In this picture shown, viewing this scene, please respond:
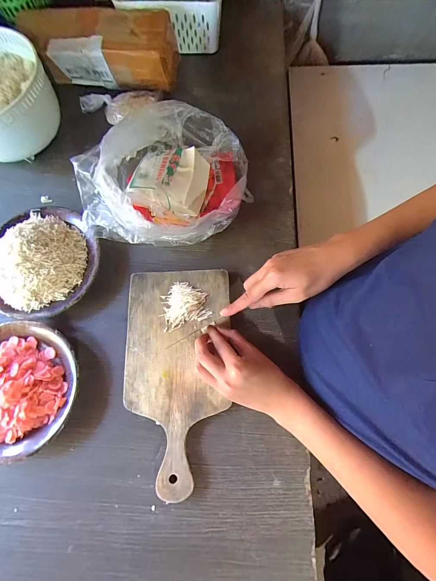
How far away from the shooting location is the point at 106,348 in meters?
0.428

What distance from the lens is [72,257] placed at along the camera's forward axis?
1.437 ft

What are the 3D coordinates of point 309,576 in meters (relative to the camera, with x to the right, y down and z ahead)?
(0.117, 0.365, 0.349)

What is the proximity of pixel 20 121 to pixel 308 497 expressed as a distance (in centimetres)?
69.9

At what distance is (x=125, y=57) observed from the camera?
47.5cm

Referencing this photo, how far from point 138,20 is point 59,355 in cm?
58.4

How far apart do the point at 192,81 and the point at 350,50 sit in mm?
438

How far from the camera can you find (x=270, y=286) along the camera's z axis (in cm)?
36.0

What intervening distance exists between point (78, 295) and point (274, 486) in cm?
39.5

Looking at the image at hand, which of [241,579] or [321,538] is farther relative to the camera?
[321,538]

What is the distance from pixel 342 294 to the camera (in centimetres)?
34.1

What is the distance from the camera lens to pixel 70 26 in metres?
0.528

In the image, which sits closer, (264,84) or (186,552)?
(186,552)

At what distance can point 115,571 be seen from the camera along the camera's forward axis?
0.355 m

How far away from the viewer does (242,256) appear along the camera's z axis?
0.464m

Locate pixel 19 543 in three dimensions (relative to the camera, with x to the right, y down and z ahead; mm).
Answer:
(-264, 336, 362)

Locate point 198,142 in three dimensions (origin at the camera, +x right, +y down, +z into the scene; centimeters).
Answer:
(-3.5, -26.7, 49.3)

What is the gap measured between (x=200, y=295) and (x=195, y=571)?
0.363 m

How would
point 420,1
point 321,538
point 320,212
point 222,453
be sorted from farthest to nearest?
point 321,538 > point 320,212 > point 420,1 > point 222,453

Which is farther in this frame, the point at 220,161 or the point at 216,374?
the point at 220,161

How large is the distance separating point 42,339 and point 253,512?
39.1 cm

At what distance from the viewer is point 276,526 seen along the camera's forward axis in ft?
1.192

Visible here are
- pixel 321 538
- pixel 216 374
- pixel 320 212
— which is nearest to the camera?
pixel 216 374
